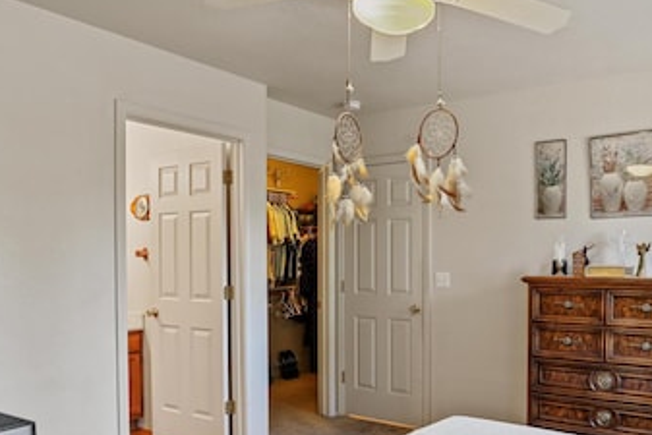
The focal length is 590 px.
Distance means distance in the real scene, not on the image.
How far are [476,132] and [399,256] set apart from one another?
1.15 meters

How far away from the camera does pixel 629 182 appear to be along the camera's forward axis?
3.46m

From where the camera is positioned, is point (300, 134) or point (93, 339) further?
point (300, 134)

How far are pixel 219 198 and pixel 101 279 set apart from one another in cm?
99

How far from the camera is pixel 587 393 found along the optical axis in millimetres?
3106

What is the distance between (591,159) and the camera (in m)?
3.63

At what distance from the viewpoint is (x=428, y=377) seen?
439cm

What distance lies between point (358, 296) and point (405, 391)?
2.89ft

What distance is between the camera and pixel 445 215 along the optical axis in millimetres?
4372

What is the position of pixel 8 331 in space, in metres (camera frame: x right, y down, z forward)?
(-1.39, 0.53, 2.94)

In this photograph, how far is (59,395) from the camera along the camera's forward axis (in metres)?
3.09

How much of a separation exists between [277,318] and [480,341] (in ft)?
10.3

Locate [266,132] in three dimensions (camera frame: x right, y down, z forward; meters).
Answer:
(-0.38, -0.57, 4.26)

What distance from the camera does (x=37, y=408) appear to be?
3.02m

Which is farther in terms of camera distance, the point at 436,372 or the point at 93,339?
the point at 436,372

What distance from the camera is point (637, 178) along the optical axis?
343 cm

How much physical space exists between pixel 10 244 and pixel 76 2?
3.70ft

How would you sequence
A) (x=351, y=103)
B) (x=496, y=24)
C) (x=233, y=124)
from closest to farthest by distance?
(x=351, y=103)
(x=496, y=24)
(x=233, y=124)

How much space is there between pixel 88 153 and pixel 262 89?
4.15 ft

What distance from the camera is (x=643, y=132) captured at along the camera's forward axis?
342 centimetres

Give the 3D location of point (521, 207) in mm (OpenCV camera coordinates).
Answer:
(1369, -69, 3965)

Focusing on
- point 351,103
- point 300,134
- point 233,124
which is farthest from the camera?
point 300,134

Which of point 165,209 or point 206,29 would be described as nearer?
point 206,29
